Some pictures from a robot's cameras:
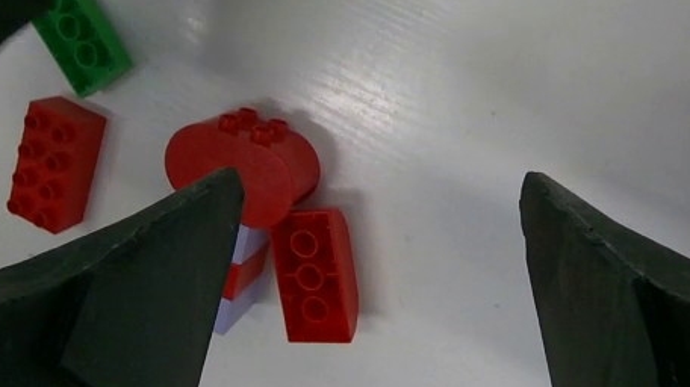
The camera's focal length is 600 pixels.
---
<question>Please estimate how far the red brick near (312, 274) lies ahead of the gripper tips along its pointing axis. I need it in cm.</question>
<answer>About 3.4 cm</answer>
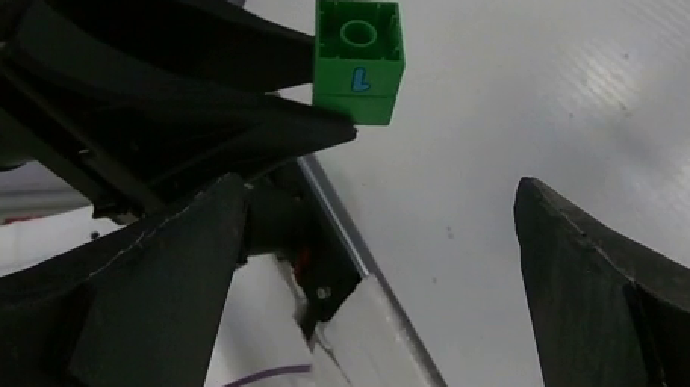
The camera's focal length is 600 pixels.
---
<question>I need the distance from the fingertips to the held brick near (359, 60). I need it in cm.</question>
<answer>About 7.4 cm</answer>
